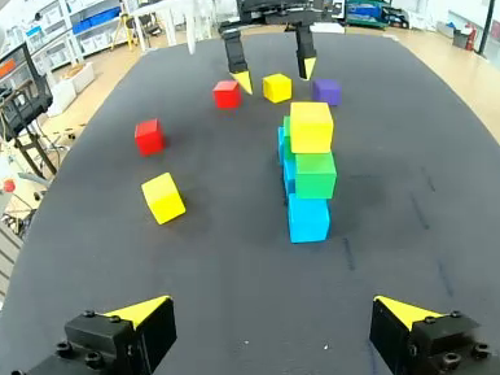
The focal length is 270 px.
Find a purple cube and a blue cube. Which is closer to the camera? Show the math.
Purple cube: pixel (324, 90), depth ≈ 34.3 cm
Blue cube: pixel (307, 213), depth ≈ 21.3 cm
Compare the depths: 21.3 < 34.3
Closer to the camera: blue cube
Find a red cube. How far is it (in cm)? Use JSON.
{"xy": [149, 136], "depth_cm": 29.6}
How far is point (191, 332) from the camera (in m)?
0.183
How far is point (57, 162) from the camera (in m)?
1.392
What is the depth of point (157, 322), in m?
0.088
